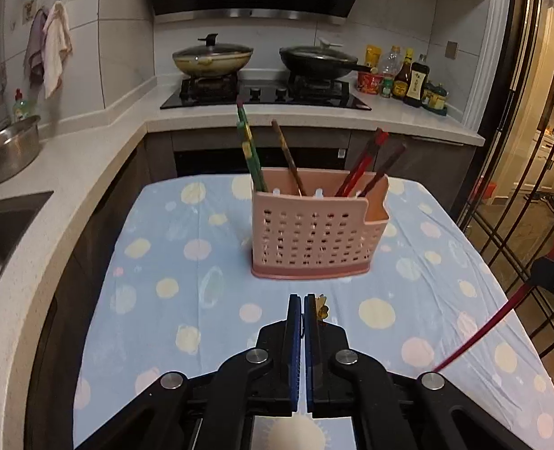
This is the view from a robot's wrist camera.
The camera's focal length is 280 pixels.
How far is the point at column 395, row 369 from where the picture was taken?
Roughly 0.290 m
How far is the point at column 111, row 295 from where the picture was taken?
Roughly 0.347 m
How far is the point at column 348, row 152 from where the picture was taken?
Roughly 0.934 m
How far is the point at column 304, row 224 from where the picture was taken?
Roughly 0.334 m
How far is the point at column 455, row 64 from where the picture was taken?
Roughly 0.976 m
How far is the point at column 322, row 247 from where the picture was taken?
Roughly 0.369 m
